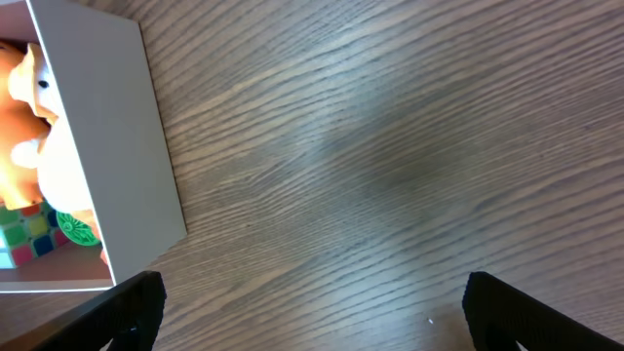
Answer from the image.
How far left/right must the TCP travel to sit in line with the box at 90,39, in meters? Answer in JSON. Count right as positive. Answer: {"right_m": -0.149}
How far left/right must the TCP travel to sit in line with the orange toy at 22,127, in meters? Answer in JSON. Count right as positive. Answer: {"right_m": -0.234}
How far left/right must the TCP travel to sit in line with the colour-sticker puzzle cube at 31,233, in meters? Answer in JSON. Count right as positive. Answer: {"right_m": -0.255}
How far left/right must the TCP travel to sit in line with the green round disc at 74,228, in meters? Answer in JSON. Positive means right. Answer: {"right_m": -0.216}
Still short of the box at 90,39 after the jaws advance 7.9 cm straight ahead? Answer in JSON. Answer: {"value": true}
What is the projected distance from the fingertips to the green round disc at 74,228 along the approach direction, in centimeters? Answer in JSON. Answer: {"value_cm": 16.6}
